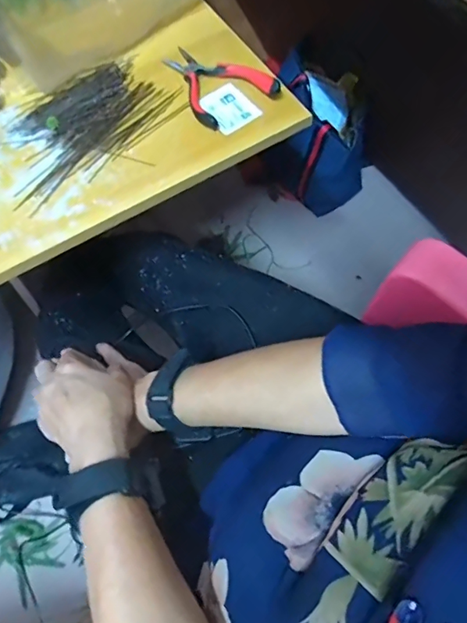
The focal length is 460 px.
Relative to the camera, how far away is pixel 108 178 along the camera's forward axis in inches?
18.16

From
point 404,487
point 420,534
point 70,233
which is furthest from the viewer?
point 70,233

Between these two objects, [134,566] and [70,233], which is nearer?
[134,566]

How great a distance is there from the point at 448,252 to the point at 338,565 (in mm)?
280

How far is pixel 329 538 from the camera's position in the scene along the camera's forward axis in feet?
0.891

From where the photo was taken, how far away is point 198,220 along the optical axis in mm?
1010

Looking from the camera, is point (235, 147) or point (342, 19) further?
point (342, 19)

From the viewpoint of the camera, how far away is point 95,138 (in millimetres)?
483

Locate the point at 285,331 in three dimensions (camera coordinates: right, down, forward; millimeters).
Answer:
(54, 21, 477)

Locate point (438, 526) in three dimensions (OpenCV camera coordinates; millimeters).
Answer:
(105, 111, 236)

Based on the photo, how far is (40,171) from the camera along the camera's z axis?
467mm

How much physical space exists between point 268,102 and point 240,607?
1.523ft

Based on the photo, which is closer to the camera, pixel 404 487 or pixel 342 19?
pixel 404 487

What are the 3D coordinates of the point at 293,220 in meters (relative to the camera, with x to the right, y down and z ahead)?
(0.135, -0.202, 1.022)

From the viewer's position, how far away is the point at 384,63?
81.0 cm

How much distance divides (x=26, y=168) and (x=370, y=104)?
72.1cm

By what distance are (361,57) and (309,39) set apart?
129 millimetres

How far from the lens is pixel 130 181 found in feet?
1.509

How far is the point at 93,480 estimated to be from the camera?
1.069ft

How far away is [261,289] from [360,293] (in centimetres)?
52.8

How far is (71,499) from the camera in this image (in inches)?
12.63

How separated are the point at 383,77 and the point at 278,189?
30.1 centimetres

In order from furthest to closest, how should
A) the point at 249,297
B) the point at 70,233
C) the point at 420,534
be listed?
the point at 249,297 → the point at 70,233 → the point at 420,534
